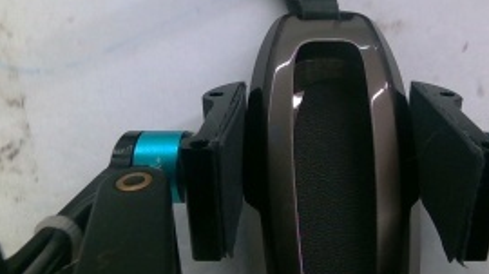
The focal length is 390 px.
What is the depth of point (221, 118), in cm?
8.3
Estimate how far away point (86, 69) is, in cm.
12.5
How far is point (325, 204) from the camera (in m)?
0.089
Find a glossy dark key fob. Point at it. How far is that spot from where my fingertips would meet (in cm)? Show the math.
Where the fingertips would meet: pixel (327, 136), depth ≈ 11.4 cm
Glossy dark key fob: pixel (330, 166), depth ≈ 9.2 cm
Forward = object depth - fingertip depth = 9.2 - 11.4 = -2.2 cm
Right of the fingertips ≈ -0.1 cm
Down from the fingertips ≈ 0.5 cm
Straight-line distance = sqrt(forward^2 + right^2 + down^2) = sqrt((-2.2)^2 + (-0.1)^2 + 0.5^2) = 2.3 cm
